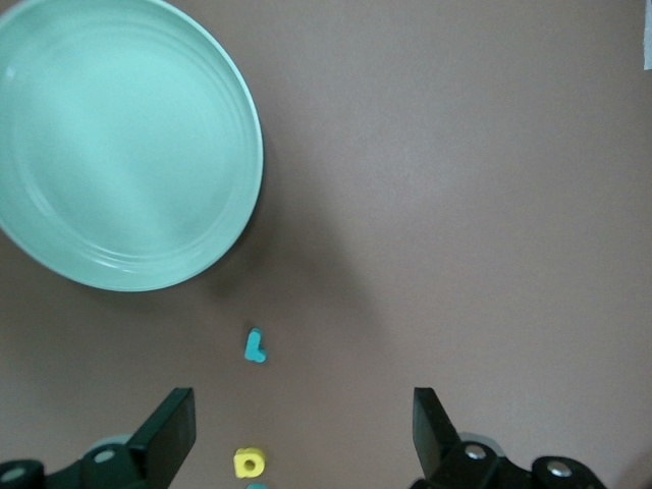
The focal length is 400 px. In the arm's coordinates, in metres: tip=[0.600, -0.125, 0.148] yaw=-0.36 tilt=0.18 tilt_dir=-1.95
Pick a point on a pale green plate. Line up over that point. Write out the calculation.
Pale green plate: pixel (122, 143)
Where the gripper would land: (316, 276)
Gap right in the image ≈ -0.138 m
Gap up in the image ≈ 0.105 m
Image right, in the arm's axes = (cos(yaw), sin(yaw)) = (cos(-0.36), sin(-0.36)) = (0.936, -0.352)
Image up, in the arm's axes = (-sin(yaw), cos(yaw)) = (0.352, 0.936)
Move = gap right · image right + gap up · image up = -0.138 · (0.936, -0.352) + 0.105 · (0.352, 0.936) = (-0.092, 0.147) m
Target = tip + move = (0.600, -0.125) + (-0.092, 0.147) = (0.508, 0.022) m
Distance to move = √((-0.092)² + 0.147²) = 0.173 m
Already lined up (within 0.02 m)? 0.173 ≥ 0.02, so no
